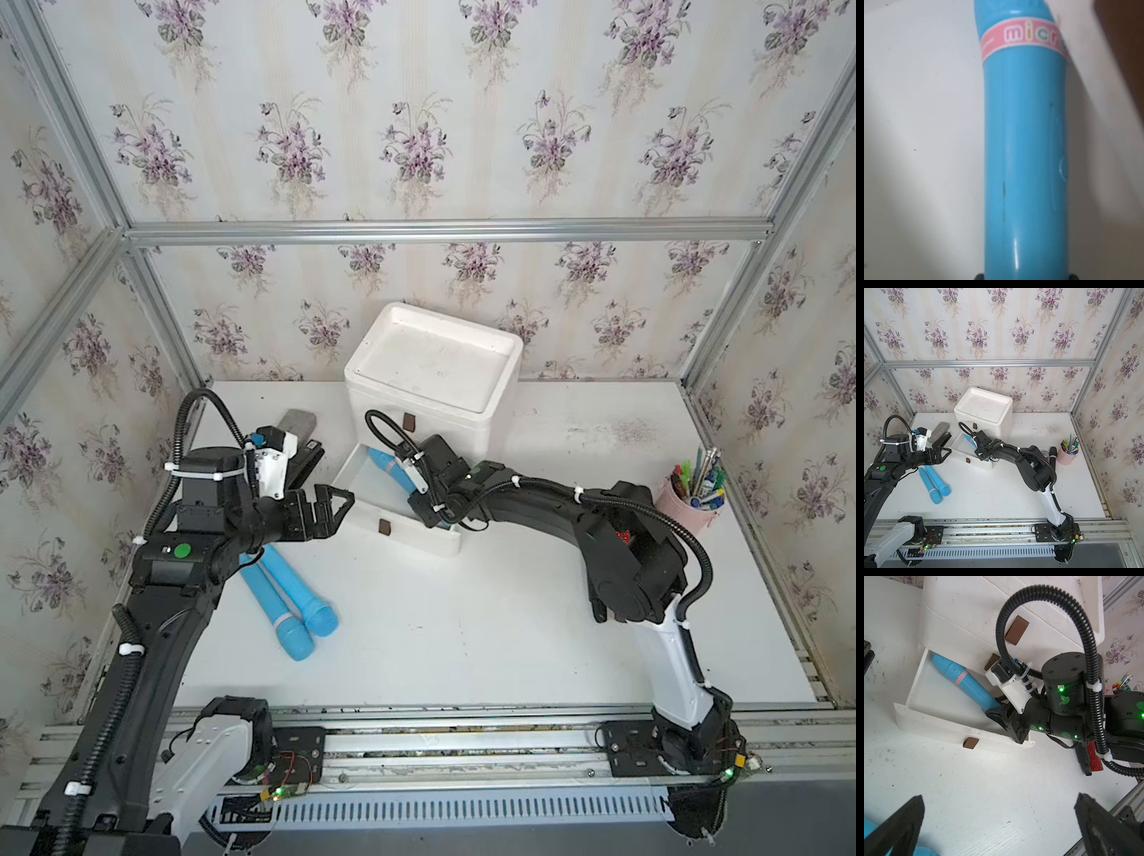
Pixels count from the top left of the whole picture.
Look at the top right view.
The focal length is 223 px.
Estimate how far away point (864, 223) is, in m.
0.120
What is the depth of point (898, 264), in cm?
12.0
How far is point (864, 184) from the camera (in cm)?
12.1
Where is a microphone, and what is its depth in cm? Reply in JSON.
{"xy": [1025, 169], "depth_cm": 7.6}
